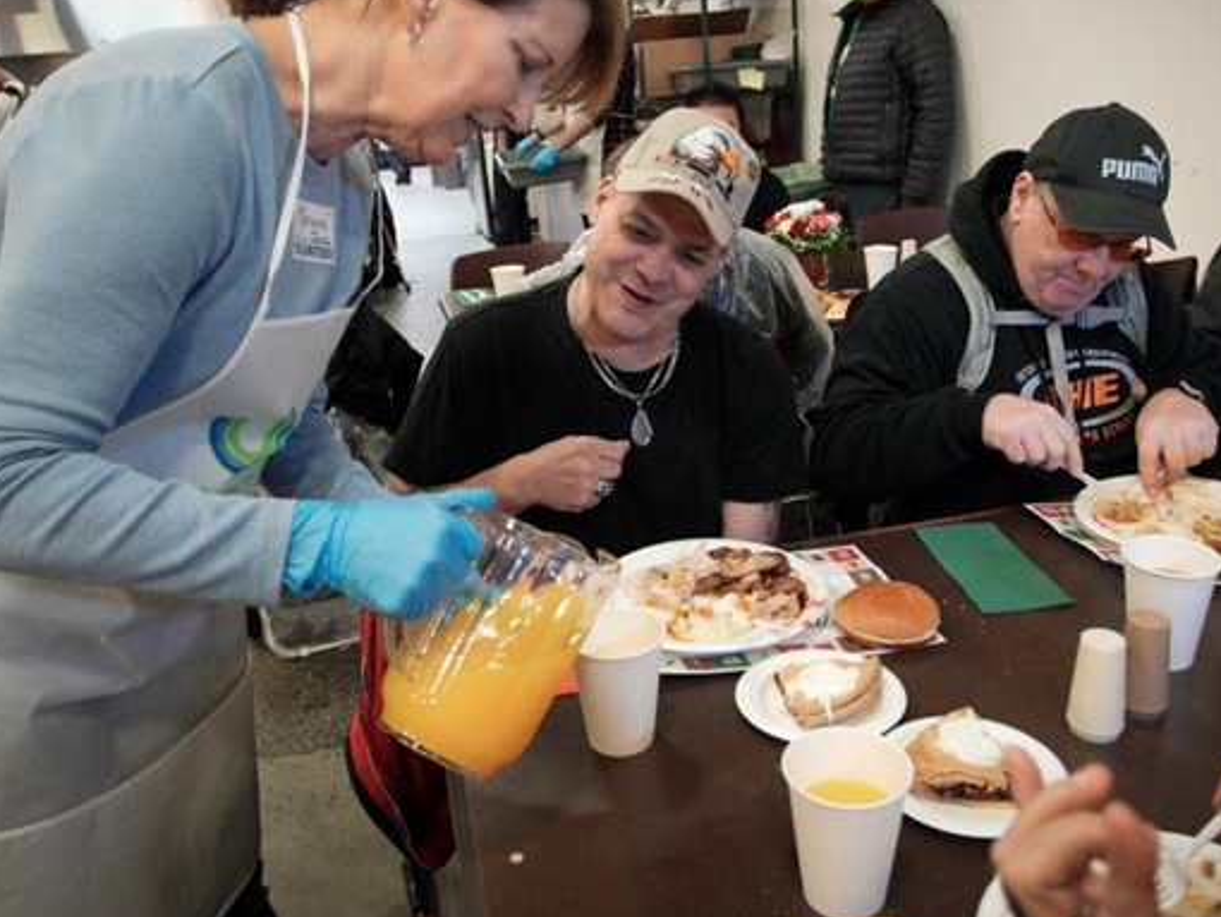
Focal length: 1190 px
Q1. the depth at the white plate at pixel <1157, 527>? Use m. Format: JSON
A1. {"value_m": 1.306}

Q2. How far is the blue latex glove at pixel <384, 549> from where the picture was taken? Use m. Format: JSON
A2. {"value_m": 0.863}

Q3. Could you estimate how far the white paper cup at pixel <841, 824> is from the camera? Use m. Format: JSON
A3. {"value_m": 0.779}

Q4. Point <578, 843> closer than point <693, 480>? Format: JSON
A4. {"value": true}

